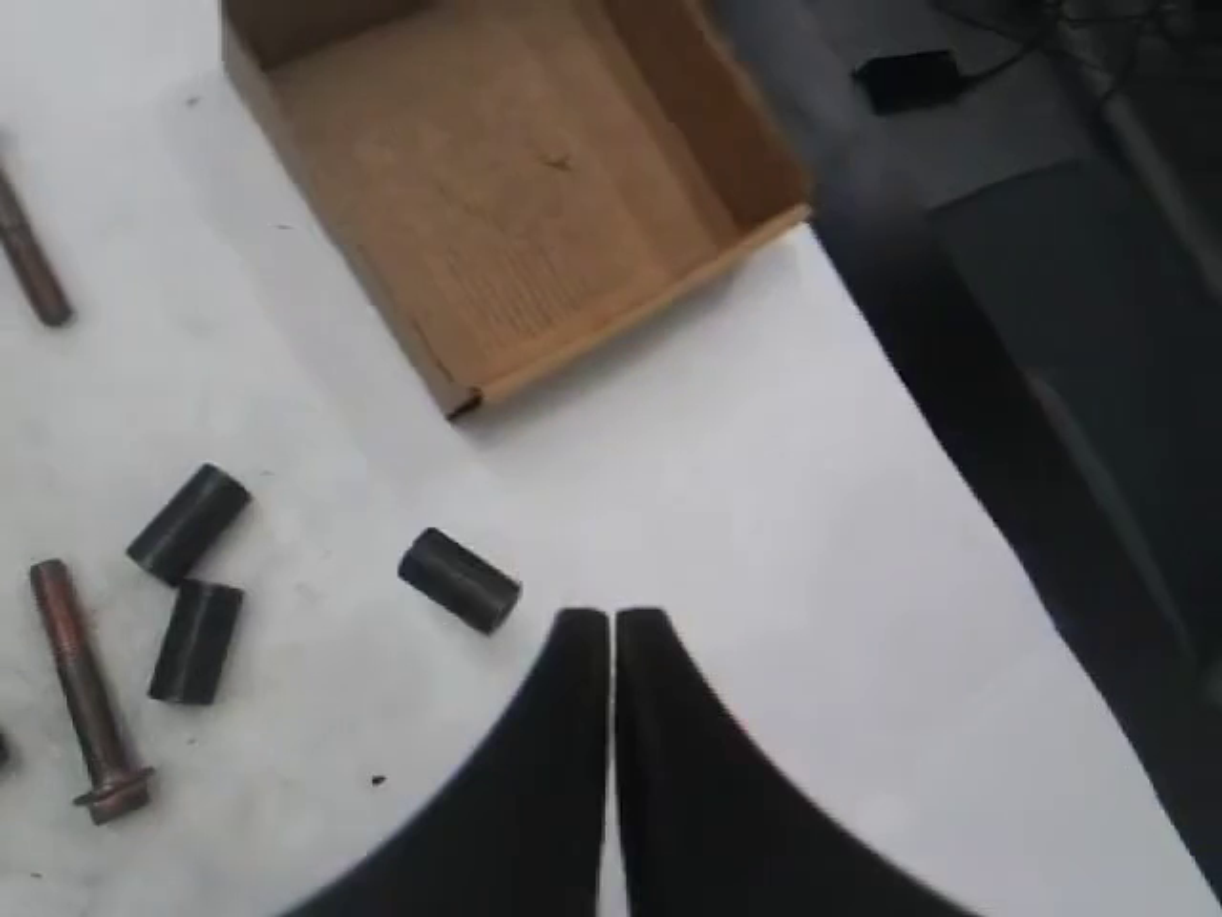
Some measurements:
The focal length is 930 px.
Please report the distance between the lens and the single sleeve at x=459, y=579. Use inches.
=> Around 11.8 in.
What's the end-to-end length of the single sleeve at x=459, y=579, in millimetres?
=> close to 39 mm
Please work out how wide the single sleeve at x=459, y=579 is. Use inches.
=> The single sleeve at x=459, y=579: about 0.8 in.
